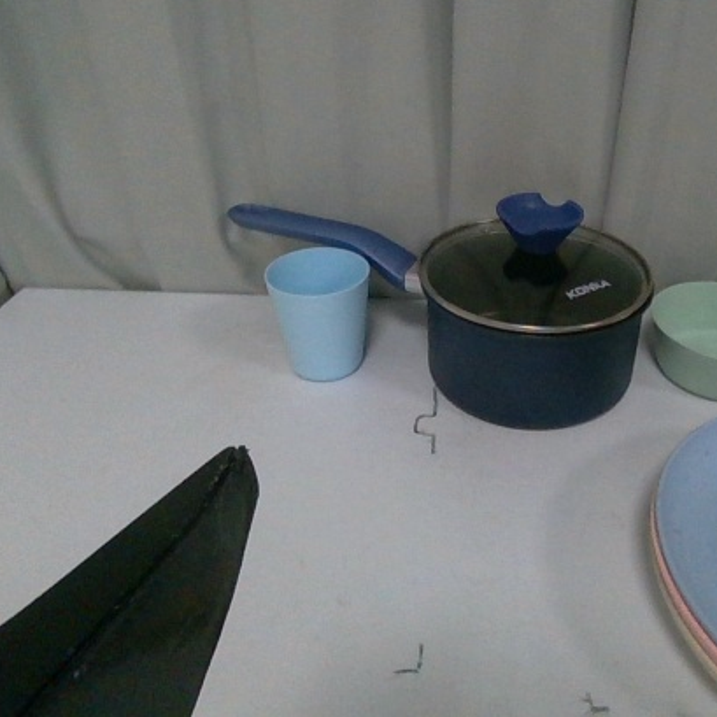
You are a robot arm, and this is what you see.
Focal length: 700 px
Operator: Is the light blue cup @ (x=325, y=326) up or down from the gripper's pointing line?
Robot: down
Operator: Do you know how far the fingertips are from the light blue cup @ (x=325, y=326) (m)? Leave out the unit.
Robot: 0.423
